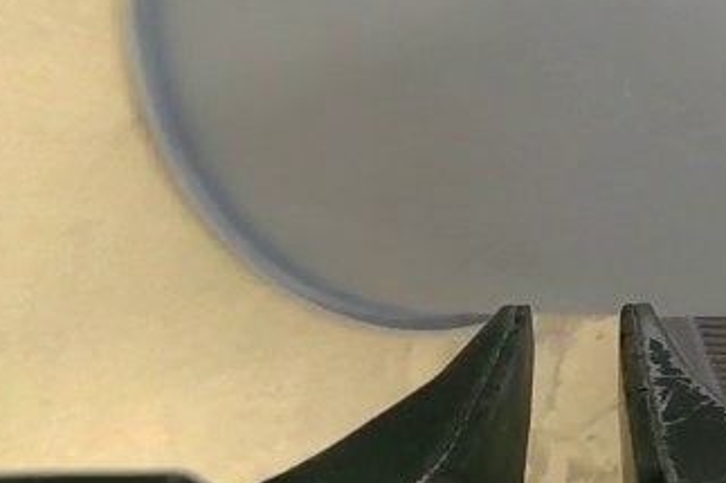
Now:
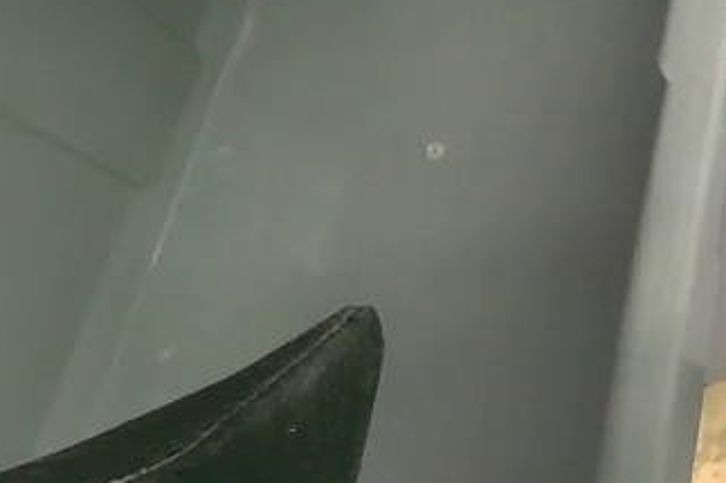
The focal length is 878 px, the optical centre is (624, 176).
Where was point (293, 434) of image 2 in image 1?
on the gripper
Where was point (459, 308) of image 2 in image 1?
out of view
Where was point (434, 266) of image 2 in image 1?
out of view
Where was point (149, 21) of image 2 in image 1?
out of view
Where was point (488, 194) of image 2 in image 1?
out of view
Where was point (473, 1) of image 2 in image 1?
out of view
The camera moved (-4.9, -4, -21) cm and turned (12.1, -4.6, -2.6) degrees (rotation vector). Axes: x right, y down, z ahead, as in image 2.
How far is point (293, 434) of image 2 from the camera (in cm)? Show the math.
In image 1: it moves with the camera, so can't triangulate
Estimated depth ~ 10.6 cm
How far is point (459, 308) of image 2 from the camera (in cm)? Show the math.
In image 1: out of view, so can't triangulate
Estimated depth ~ 25.1 cm
